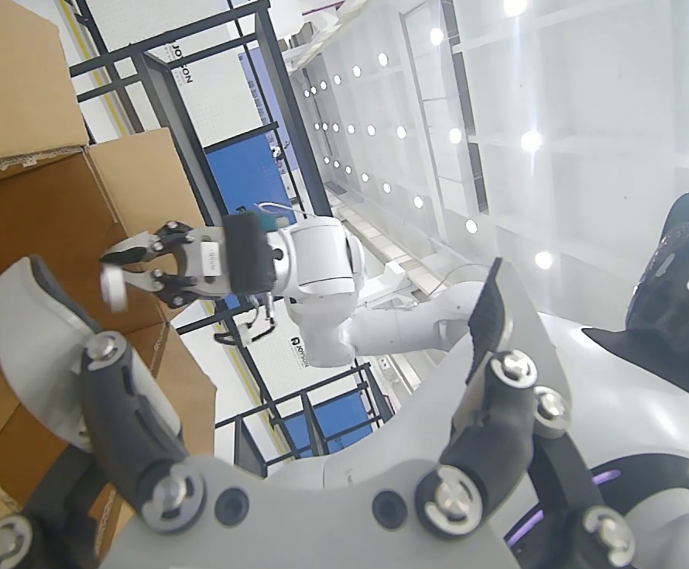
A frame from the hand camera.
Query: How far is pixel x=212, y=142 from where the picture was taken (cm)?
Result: 279.8cm
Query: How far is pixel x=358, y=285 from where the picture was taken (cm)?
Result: 48.3cm
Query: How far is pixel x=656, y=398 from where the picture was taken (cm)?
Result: 43.3cm
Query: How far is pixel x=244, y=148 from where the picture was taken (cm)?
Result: 285.5cm
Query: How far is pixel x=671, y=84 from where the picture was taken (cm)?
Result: 350.5cm
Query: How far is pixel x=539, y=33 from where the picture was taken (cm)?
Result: 416.4cm
